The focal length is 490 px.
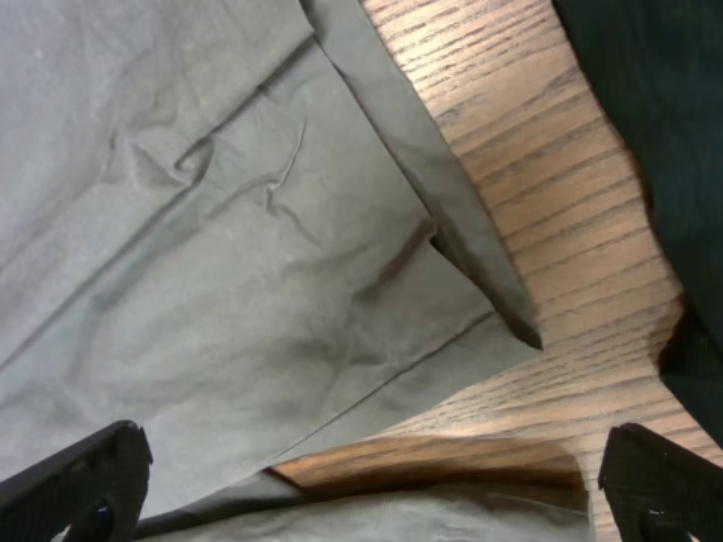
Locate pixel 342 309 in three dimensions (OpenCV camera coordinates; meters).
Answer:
(-0.008, 0.016, 0.203)

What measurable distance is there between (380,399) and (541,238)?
0.312 feet

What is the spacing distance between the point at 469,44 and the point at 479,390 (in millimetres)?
133

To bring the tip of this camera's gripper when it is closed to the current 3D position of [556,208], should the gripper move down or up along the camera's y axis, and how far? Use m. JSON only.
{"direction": "up", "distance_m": 0.057}

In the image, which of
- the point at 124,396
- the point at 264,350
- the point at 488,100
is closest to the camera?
the point at 488,100

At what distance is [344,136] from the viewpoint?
0.183 meters

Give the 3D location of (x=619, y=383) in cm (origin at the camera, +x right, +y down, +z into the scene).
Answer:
(10.2, 4.4, 19.0)

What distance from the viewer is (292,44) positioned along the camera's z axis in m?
0.177

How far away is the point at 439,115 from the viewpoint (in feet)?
0.572

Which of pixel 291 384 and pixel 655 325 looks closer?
pixel 655 325

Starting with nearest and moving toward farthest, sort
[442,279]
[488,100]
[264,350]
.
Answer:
[488,100]
[442,279]
[264,350]

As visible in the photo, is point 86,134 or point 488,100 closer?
point 488,100

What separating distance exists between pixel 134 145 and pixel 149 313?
2.90 inches

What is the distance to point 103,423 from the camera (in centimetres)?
24.5

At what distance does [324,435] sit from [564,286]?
123 mm

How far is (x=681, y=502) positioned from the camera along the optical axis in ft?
0.233

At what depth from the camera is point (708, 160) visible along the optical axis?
0.155 meters

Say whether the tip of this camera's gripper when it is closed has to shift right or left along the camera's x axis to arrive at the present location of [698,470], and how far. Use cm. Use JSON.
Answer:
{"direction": "right", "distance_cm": 4.7}

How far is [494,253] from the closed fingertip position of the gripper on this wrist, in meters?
0.110

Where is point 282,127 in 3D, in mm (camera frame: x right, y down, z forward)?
(-30, -55, 186)

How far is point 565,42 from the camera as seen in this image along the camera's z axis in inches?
6.31

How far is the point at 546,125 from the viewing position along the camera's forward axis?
0.169 m

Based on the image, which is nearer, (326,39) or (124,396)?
(326,39)

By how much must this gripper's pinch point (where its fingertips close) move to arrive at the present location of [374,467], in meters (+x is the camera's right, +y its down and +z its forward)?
(0.003, 0.055, 0.128)

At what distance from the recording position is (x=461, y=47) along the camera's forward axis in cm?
16.7

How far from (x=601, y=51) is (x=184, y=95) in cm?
15.0

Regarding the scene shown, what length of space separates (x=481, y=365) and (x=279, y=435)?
99mm
